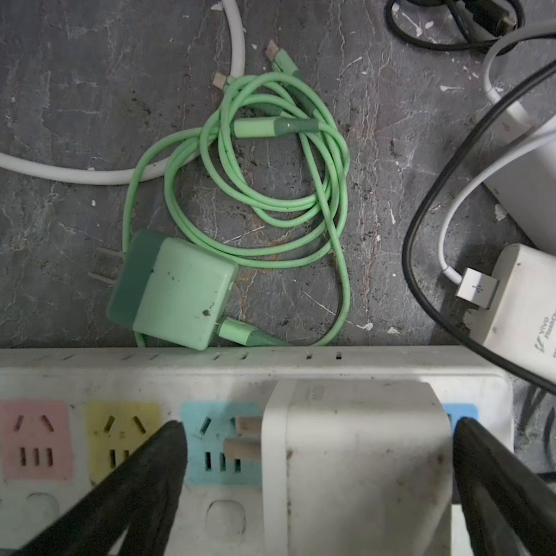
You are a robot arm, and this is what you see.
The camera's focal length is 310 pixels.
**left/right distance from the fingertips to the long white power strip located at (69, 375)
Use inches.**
4.1 inches to the left or so.

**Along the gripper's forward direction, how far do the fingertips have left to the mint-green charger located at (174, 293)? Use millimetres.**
I'd say 56 millimetres.

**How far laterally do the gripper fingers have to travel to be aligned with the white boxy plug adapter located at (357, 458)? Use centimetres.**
It's 1.1 centimetres to the right.

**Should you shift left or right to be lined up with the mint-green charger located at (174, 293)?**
Left, I think.

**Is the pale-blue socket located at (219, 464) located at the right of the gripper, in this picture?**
no

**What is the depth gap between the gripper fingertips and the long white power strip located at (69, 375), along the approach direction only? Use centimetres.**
It's 3.8 centimetres.

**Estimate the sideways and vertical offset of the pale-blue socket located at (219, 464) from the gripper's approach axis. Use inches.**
You'd move 1.6 inches to the left and 1.5 inches down.

